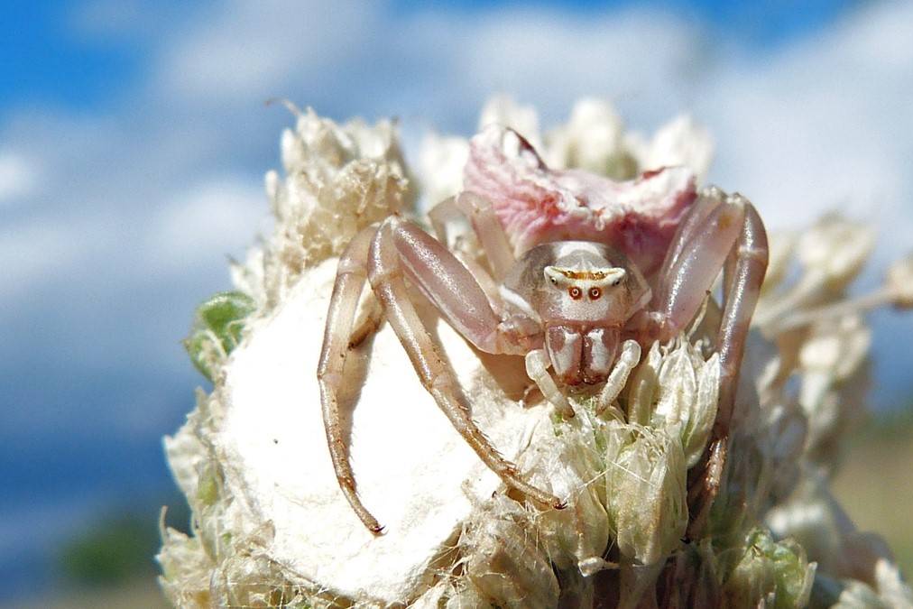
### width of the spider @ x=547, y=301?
about 1 centimeter

